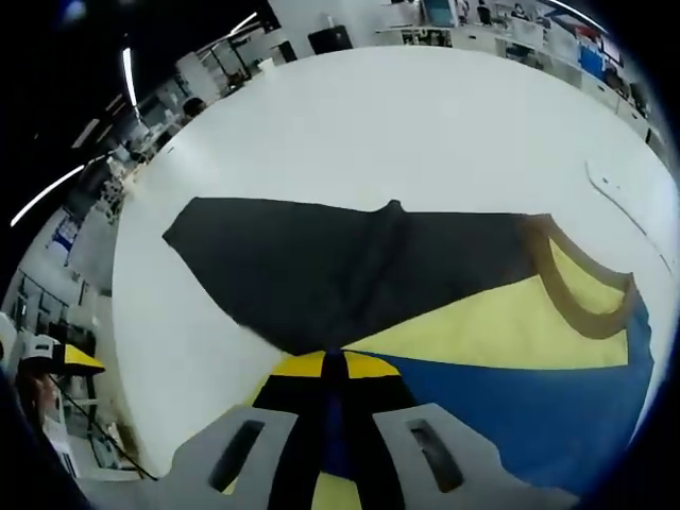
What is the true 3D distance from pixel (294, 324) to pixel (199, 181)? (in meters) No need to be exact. Somewhere around 0.35 m.
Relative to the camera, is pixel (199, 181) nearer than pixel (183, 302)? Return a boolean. false
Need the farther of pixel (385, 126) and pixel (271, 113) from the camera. Pixel (271, 113) sits farther back.
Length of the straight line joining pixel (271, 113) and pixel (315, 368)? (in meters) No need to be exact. I'd say 0.48 m.
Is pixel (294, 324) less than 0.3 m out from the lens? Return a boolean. true
